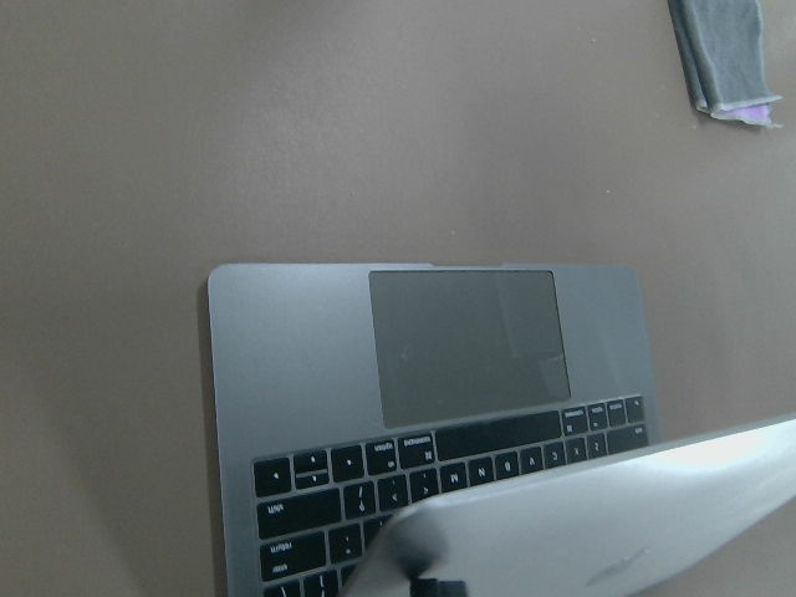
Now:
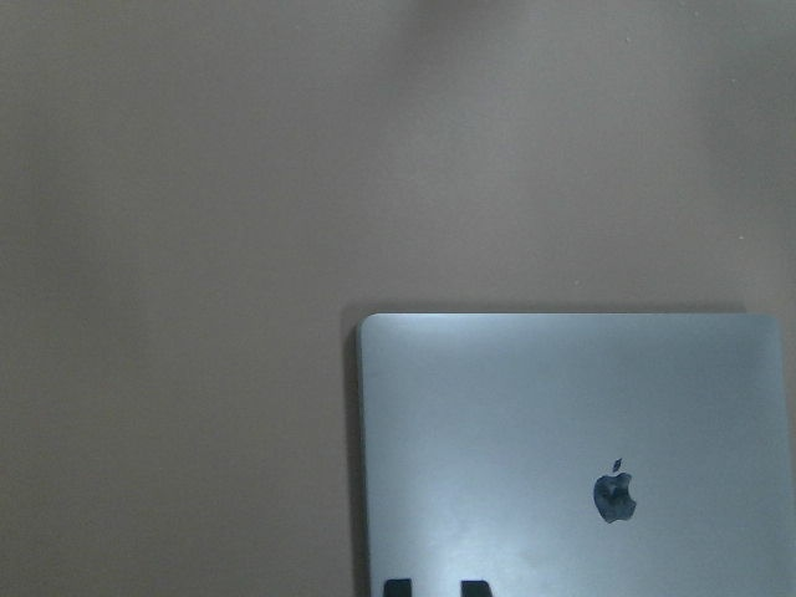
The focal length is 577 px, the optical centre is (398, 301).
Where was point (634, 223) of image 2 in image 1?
[519, 174]
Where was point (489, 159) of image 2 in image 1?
[375, 103]
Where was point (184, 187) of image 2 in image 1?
[27, 112]
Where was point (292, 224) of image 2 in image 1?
[162, 159]
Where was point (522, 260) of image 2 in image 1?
[414, 207]
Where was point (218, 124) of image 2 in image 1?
[68, 44]
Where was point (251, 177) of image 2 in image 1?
[111, 105]
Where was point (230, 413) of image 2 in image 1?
[94, 371]
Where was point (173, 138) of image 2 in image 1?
[12, 56]
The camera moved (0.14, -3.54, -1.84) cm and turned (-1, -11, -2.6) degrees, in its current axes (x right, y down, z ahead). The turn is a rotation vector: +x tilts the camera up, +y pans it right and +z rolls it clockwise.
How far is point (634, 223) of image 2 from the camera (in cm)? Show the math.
Same point in image 1: (519, 174)
Lens distortion: small
Corrected for the turn = (519, 174) rotated by (1, 11, 2.6) degrees = (648, 164)
Shift in y = 164 − 223 = -59 px
Pixels from centre = 164 − 301 = -137 px
Depth = (focal length × move down − pixels from centre × move ahead) ÷ shift = (577 × (-3.54) − (-137) × (-1.84)) ÷ (-59) = (-2042.58 − 252.08) ÷ (-59) = -2294.66 ÷ (-59) = 38.9 cm
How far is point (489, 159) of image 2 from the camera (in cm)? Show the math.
Same point in image 1: (375, 103)
Lens distortion: small
Corrected for the turn = (375, 103) rotated by (1, 11, 2.6) degrees = (496, 91)
Shift in y = 91 − 159 = -68 px
Pixels from centre = 91 − 301 = -210 px
Depth = (focal length × move down − pixels from centre × move ahead) ÷ shift = (577 × (-3.54) − (-210) × (-1.84)) ÷ (-68) = (-2042.58 − 386.4) ÷ (-68) = -2428.98 ÷ (-68) = 35.7 cm
